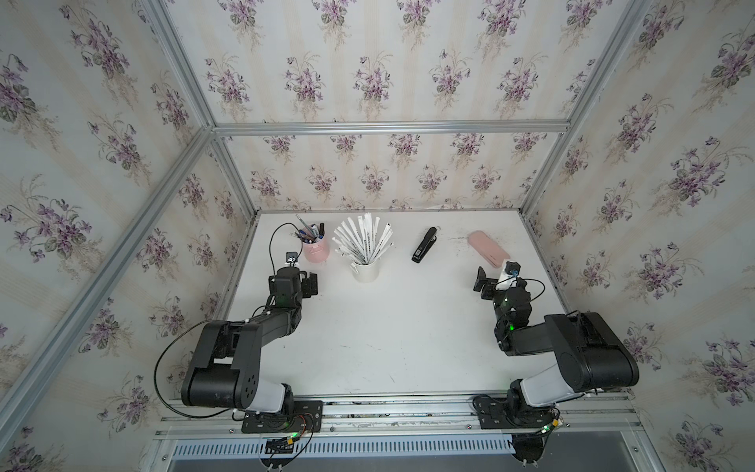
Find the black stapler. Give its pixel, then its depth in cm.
(417, 257), 105.6 cm
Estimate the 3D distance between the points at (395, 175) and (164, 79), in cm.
76.6
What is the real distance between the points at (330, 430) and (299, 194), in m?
0.852
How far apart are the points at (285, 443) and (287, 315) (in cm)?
33.6
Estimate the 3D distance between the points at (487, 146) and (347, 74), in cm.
55.4
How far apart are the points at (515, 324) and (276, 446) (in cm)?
68.0
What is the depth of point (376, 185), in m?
1.188
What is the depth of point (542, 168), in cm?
110.6
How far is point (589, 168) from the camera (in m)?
0.931
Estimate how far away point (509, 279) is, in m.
0.764
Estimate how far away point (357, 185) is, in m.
1.182
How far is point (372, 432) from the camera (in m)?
0.734
